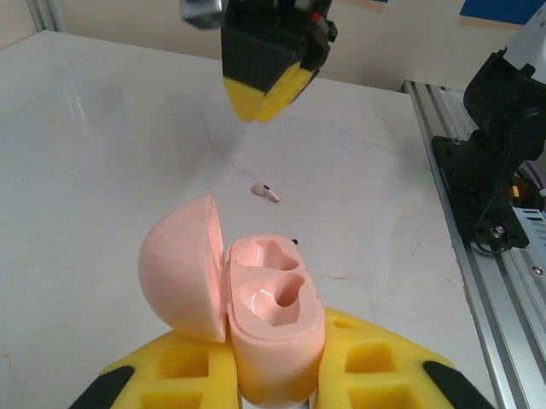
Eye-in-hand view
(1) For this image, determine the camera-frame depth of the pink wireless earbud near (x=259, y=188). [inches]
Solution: 14.6
